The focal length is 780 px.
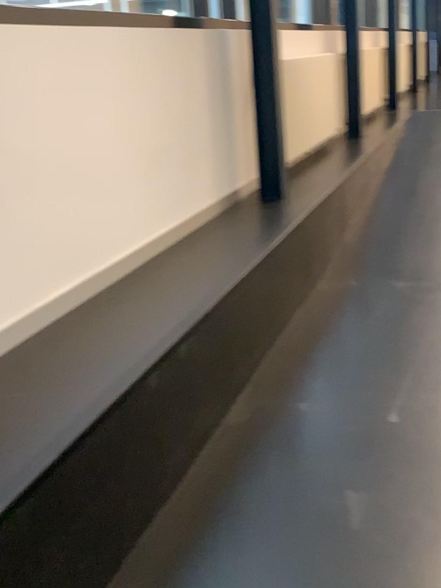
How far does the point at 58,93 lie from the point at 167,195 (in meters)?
1.19

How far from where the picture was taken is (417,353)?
354cm

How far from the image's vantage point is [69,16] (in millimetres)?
2990

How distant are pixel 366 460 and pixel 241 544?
61 centimetres

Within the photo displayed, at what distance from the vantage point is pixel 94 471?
2196 mm

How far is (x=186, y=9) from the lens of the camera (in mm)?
4427

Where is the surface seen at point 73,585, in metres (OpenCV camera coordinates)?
(-0.39, 0.76, 2.10)

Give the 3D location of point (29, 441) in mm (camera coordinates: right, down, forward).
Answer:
(-476, 366, 1977)

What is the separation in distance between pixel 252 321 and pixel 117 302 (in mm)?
843

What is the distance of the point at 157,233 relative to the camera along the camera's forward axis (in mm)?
3910

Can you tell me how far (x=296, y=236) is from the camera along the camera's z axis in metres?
4.57

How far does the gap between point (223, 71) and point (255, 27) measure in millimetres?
327

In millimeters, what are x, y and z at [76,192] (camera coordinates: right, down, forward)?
(-580, -410, 3143)

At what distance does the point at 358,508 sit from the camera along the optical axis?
2.44m

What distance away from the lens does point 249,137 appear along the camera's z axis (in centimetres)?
490

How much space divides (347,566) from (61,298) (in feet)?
4.81

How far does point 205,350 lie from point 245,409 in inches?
13.0

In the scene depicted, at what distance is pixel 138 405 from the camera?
246 centimetres
